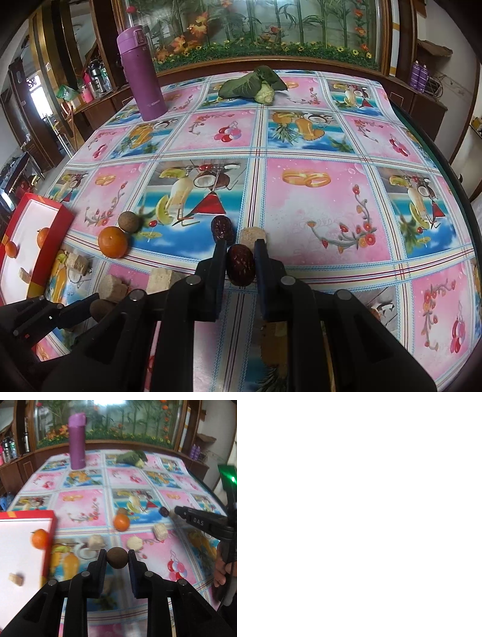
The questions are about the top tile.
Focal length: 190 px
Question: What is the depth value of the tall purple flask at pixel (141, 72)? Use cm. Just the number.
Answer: 27.3

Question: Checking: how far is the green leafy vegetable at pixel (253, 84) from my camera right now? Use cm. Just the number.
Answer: 30.7

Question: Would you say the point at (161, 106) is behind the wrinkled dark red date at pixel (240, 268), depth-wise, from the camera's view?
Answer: Yes

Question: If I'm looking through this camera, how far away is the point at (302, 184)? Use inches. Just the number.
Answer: 7.4

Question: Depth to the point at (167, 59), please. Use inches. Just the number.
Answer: 38.4

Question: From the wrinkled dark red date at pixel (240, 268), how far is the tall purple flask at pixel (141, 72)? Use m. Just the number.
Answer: 0.396

